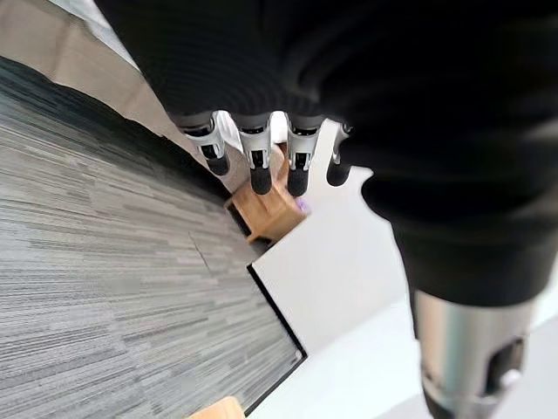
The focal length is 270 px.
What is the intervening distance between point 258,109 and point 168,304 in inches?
35.79

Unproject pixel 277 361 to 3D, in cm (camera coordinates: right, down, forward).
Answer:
(-3.3, 55.1, 110.4)

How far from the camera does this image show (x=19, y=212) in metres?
0.671

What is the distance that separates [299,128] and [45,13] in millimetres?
1113

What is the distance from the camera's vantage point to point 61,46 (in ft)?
2.838

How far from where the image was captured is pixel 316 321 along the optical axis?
4.475 ft

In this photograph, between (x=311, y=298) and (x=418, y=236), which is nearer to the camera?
(x=418, y=236)

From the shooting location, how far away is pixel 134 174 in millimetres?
1118

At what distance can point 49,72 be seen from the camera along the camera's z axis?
2.972 feet

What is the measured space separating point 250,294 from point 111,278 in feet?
2.018

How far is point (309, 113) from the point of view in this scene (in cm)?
7.7

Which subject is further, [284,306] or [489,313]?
[284,306]

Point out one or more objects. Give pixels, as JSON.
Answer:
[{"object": "wooden nightstand", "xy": [269, 210]}, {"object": "white wall", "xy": [350, 271]}, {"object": "beige bed skirt", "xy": [78, 70]}]

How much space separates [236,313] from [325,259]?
52.4 cm

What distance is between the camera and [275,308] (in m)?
1.357

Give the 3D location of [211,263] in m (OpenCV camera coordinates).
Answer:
(-0.319, 0.161, 1.163)

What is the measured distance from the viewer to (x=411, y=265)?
7.2 centimetres

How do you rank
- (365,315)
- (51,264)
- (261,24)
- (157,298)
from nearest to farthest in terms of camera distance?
(261,24)
(51,264)
(157,298)
(365,315)
